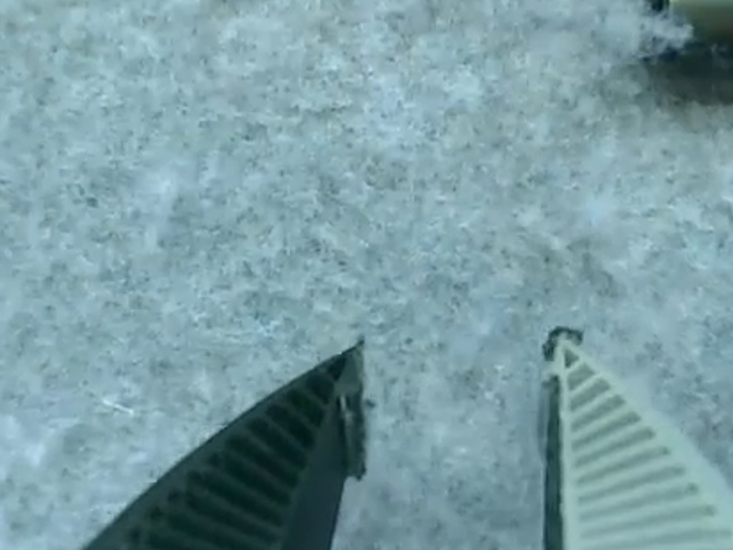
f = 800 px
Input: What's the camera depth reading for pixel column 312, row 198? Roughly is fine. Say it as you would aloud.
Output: One hundred forty-five millimetres
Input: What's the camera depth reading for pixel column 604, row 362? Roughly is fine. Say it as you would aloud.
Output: One hundred forty-six millimetres
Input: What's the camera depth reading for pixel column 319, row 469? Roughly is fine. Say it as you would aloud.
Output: One hundred eleven millimetres
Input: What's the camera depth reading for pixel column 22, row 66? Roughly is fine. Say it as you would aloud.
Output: One hundred forty-five millimetres
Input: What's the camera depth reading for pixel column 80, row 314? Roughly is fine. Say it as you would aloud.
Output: One hundred fifty-four millimetres
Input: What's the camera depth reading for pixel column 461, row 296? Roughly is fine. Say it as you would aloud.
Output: One hundred forty-six millimetres
